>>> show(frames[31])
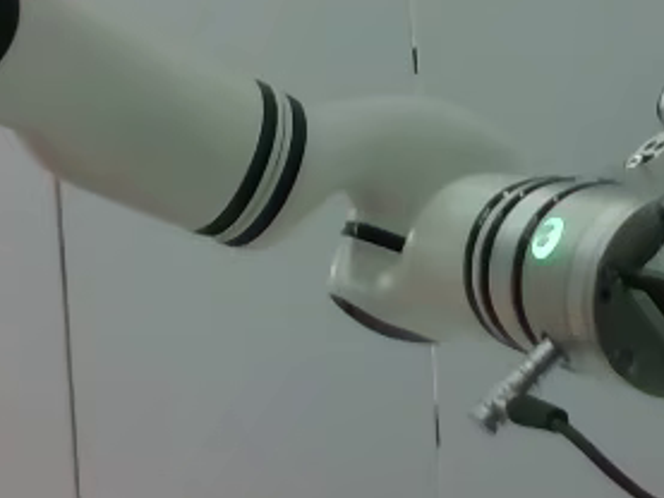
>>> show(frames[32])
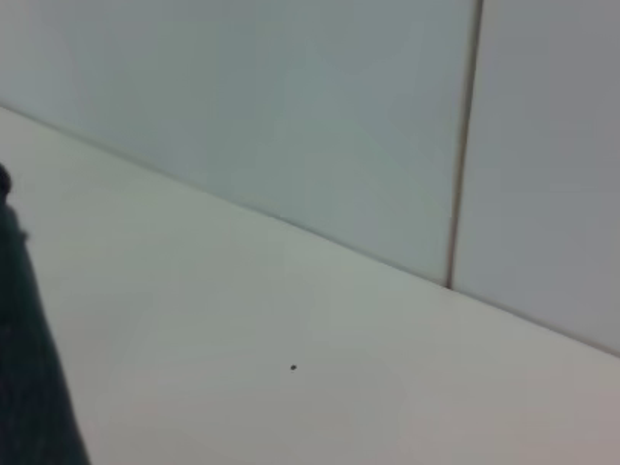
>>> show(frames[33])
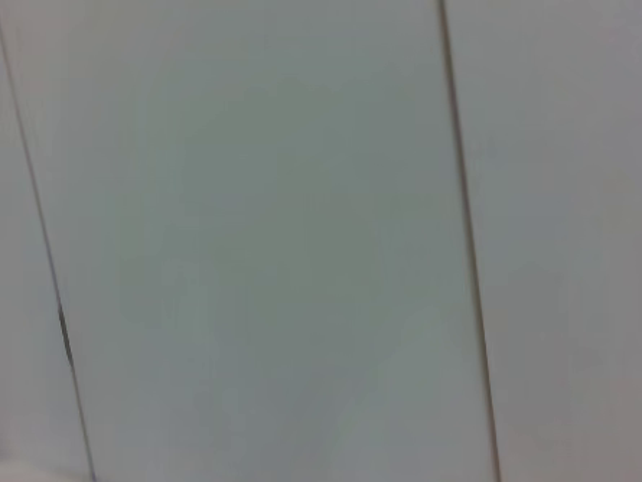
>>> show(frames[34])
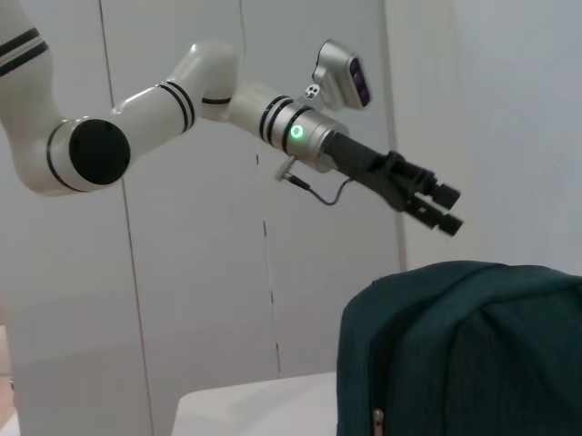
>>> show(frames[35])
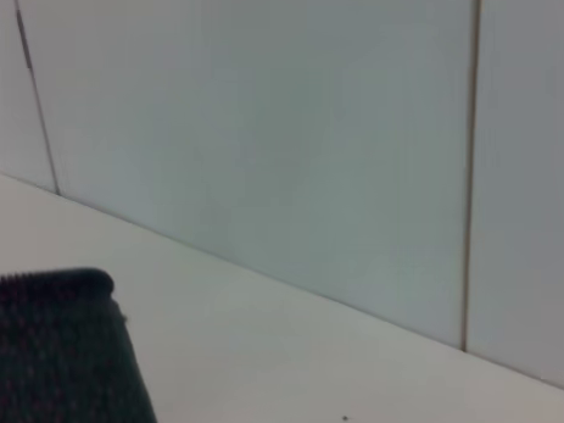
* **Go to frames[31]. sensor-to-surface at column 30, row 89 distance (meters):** 0.46
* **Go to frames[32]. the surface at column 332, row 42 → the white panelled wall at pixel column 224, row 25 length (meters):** 0.05
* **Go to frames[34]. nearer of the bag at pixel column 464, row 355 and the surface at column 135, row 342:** bag at pixel column 464, row 355
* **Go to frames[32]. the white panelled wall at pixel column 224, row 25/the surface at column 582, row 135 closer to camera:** surface at column 582, row 135
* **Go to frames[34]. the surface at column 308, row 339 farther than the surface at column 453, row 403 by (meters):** 1.20
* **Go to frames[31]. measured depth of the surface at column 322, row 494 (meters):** 1.55
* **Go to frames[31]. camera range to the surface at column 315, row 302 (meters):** 1.52
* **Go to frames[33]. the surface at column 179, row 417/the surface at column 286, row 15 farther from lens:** surface at column 179, row 417
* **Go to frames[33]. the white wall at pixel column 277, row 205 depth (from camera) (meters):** 0.47
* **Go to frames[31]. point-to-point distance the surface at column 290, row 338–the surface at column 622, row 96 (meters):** 0.43
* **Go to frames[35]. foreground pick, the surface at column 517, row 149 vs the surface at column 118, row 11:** surface at column 517, row 149
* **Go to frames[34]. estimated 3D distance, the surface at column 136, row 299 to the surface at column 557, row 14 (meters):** 1.25
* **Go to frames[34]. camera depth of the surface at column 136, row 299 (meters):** 1.56
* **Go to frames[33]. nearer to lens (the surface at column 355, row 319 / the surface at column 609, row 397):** surface at column 609, row 397
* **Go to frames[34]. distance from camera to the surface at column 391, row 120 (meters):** 1.46
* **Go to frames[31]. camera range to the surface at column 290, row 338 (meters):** 1.53
